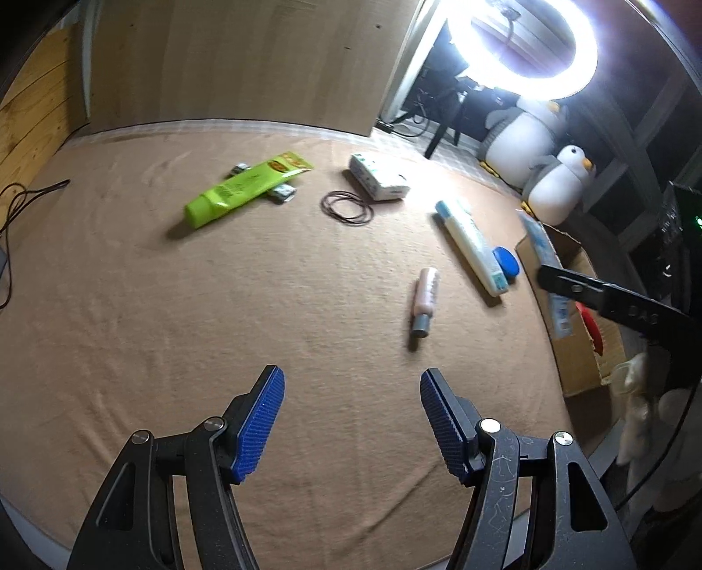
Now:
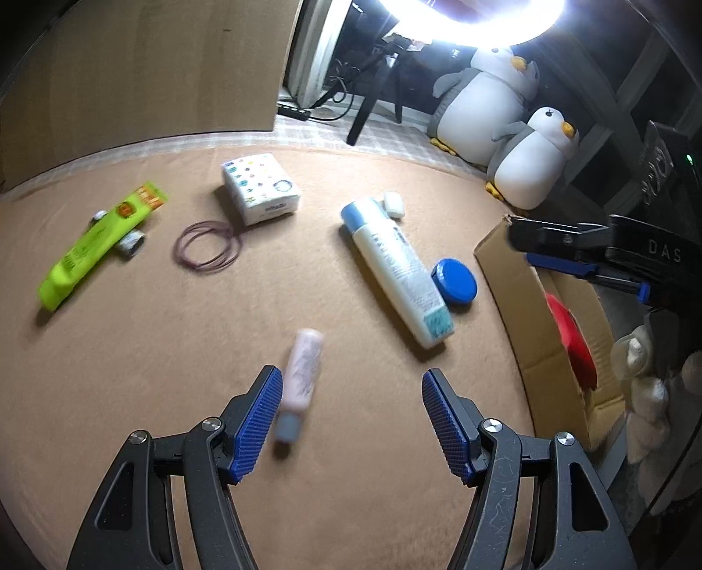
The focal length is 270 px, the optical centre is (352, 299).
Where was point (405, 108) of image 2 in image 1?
[462, 135]
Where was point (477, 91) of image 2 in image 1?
[520, 127]
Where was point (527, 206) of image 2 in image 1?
[551, 223]
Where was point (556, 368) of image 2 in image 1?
[574, 326]
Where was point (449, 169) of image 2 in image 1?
[495, 187]
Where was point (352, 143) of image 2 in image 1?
[428, 157]
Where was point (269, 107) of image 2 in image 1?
[369, 117]
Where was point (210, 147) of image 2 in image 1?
[325, 139]
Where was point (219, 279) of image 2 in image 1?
[361, 231]
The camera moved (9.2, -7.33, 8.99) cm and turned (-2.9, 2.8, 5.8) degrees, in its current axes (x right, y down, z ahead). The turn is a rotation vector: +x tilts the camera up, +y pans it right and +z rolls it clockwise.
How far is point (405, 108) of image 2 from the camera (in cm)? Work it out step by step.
Same point in image 1: (462, 135)
Lens distortion: too large to triangulate
Depth by eye ≈ 45.3 cm
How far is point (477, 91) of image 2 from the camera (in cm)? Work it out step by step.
Same point in image 1: (520, 127)
Lens distortion: too large to triangulate
Depth by eye ≈ 33.6 cm
